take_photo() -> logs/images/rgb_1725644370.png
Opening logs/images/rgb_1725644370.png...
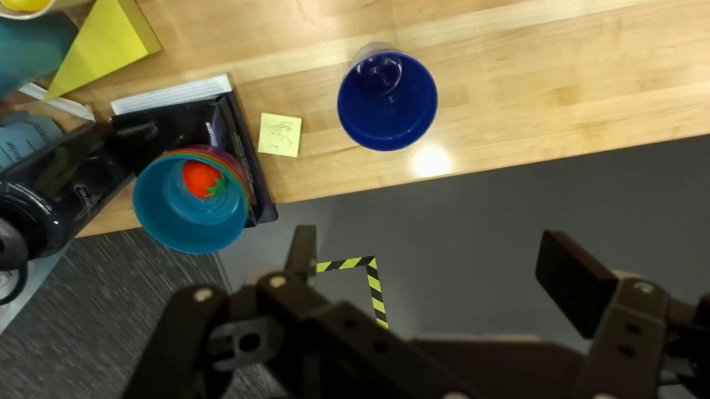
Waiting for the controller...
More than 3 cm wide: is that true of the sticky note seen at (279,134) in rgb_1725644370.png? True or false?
true
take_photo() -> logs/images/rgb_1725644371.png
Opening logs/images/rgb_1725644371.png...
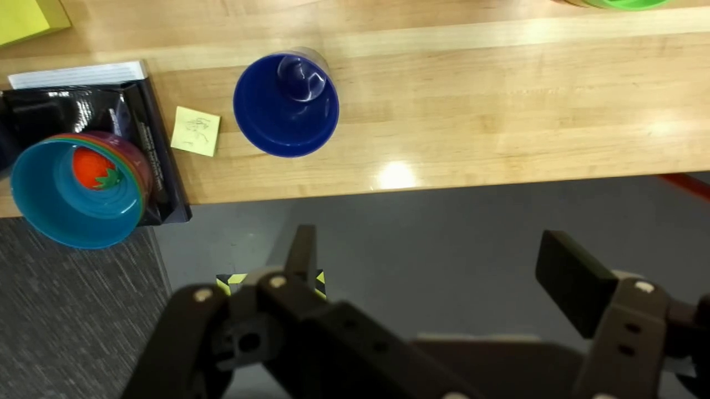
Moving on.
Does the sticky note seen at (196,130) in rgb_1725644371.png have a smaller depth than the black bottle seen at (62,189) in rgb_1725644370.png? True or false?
false
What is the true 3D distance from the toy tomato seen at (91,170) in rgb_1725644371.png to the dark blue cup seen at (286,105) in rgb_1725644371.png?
~20.3 cm
